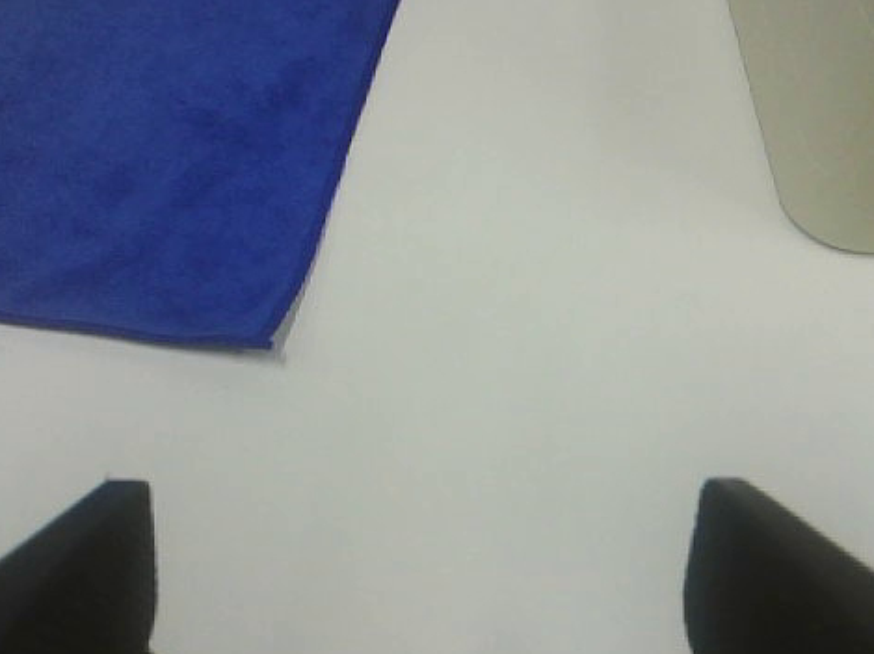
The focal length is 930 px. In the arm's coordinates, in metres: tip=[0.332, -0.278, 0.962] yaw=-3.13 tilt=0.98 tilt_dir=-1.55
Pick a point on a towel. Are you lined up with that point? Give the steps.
Towel: at (90, 99)
Spot straight below the gripper: below the picture
Offset right in the picture ≈ -0.150 m
Offset up in the picture ≈ 0.288 m
Picture right, in the arm's axes = (cos(yaw), sin(yaw)) = (cos(-3.13), sin(-3.13)) = (-1.000, -0.012)
Picture up, in the arm's axes = (-sin(yaw), cos(yaw)) = (0.012, -1.000)
Move = offset right × picture right + offset up × picture up = -0.150 × (-1.000, -0.012) + 0.288 × (0.012, -1.000) = (0.153, -0.286) m
Target = tip + move = (0.332, -0.278) + (0.153, -0.286) = (0.485, -0.564) m
Distance to move = √(0.153² + (-0.286)²) = 0.324 m
Lined up (within 0.02 m)? 0.324 ≥ 0.02, so no
